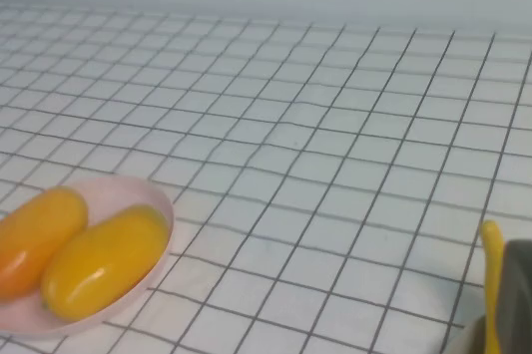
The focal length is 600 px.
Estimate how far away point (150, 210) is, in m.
0.534
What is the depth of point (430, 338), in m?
0.431
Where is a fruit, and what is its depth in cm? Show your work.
Location: (110, 256)
Endpoints: (45, 302), (166, 221)
Size in the image = √((166 - 45)² + (302 - 221)²) = 146 px
Actual size ≈ 11.4 cm
Distance from the camera = focal length × actual size / size in the image = 600 × 11.4 / 146 = 46.8 cm
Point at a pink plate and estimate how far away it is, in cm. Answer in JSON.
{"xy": [25, 318], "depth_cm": 47.7}
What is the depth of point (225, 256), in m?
0.502
